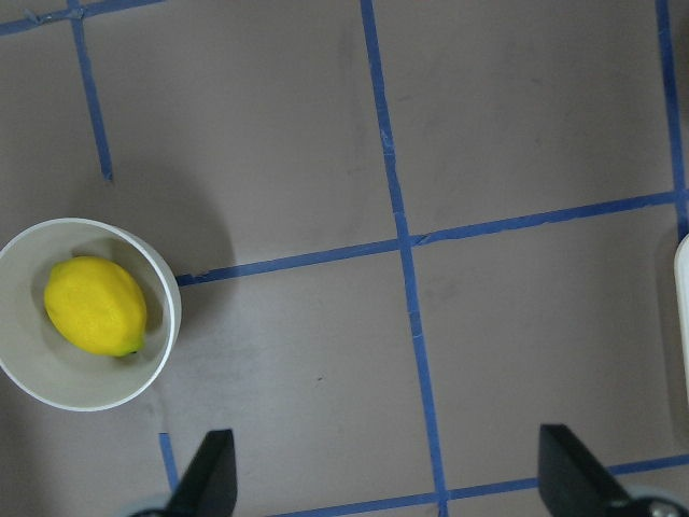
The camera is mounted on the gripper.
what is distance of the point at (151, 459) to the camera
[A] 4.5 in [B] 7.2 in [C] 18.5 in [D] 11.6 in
C
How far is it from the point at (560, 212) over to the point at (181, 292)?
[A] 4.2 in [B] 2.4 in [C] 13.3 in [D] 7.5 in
C
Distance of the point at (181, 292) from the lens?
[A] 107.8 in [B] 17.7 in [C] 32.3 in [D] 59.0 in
B
